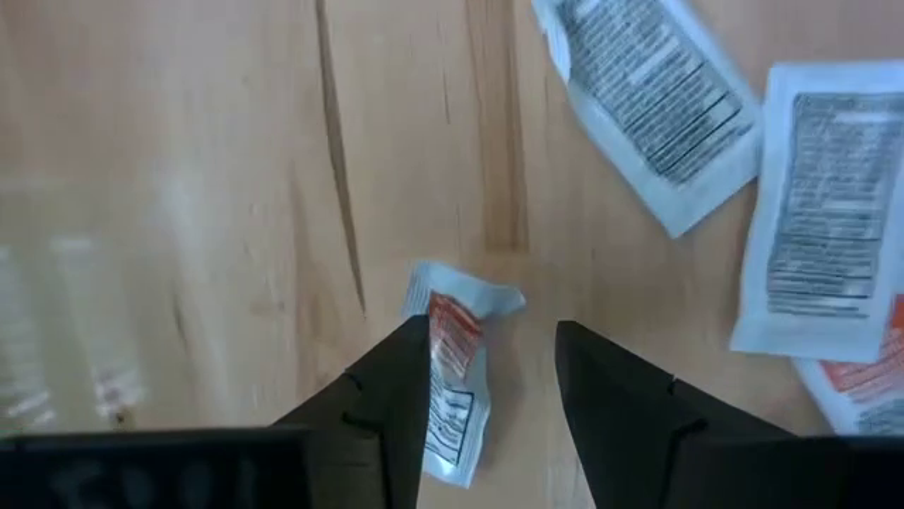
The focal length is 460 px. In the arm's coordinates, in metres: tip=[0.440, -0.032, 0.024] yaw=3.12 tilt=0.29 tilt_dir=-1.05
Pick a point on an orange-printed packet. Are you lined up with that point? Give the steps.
Orange-printed packet: pixel (855, 389)
Spot straight below the gripper: (499, 332)
Error right in the image ≈ 0.081 m
Error up in the image ≈ -0.010 m
Image right, in the arm's axes = (cos(yaw), sin(yaw)) = (cos(3.12), sin(3.12)) = (-1.000, 0.022)
Image up, in the arm's axes = (-sin(yaw), cos(yaw)) = (-0.022, -1.000)
Move = error right × image right + error up × image up = 0.081 × (-1.000, 0.022) + (-0.010) × (-0.022, -1.000) = (-0.081, 0.012) m
Target = tip + move = (0.440, -0.032) + (-0.081, 0.012) = (0.359, -0.020) m
Length of the move = √((-0.081)² + 0.012²) = 0.082 m
Lined up (within 0.02 m)? 0.082 ≥ 0.02, so no
